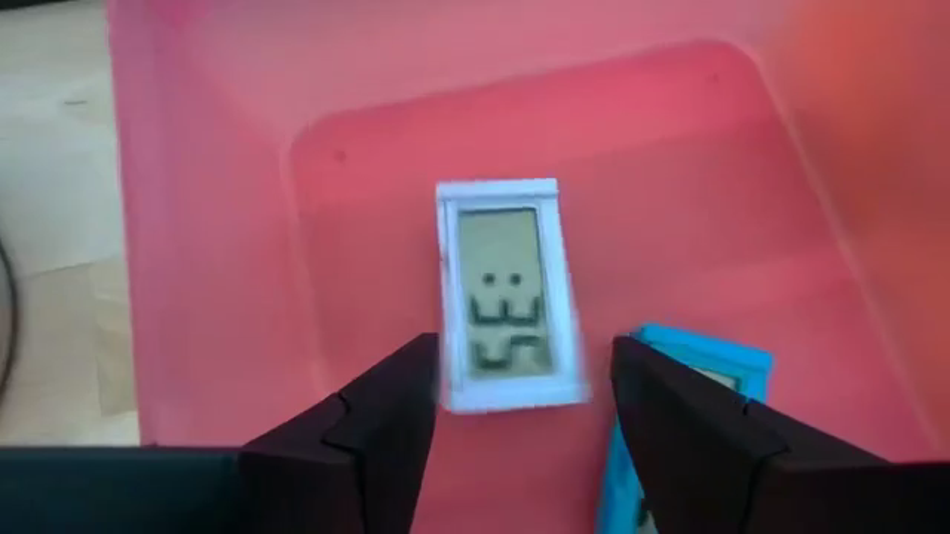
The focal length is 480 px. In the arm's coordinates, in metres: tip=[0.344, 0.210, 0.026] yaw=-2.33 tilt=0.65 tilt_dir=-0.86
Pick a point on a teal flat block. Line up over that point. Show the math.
Teal flat block: pixel (731, 356)
Going straight down, the gripper lands at: (517, 360)
Error right in the picture ~ 0.056 m
Error up in the picture ~ 0.001 m
Picture right, in the arm's axes = (cos(yaw), sin(yaw)) = (cos(-2.33), sin(-2.33)) = (-0.688, -0.725)
Picture up, in the arm's axes = (-sin(yaw), cos(yaw)) = (0.725, -0.688)
Move = error right * picture right + error up * picture up = 0.056 * (-0.688, -0.725) + 0.001 * (0.725, -0.688) = (-0.038, -0.041) m
Target = tip + move = (0.344, 0.210) + (-0.038, -0.041) = (0.306, 0.169) m
Distance to move = sqrt((-0.038)**2 + (-0.041)**2) = 0.056 m
Lined up to begin with (within 0.02 m)? 0.056 >= 0.02, so no
